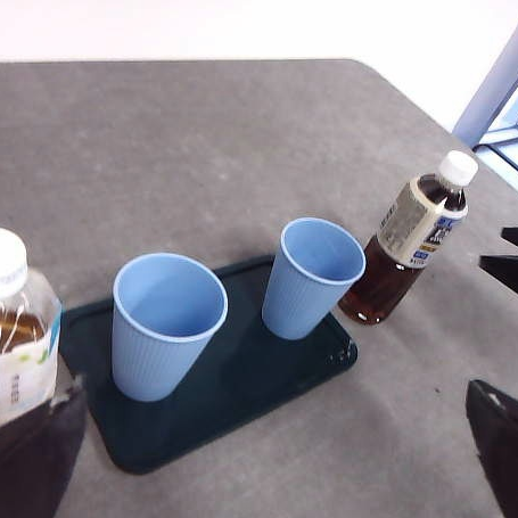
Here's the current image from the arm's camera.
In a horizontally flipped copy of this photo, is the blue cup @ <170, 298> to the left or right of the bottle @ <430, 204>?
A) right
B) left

A

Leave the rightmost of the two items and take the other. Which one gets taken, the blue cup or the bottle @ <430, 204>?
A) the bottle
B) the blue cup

B

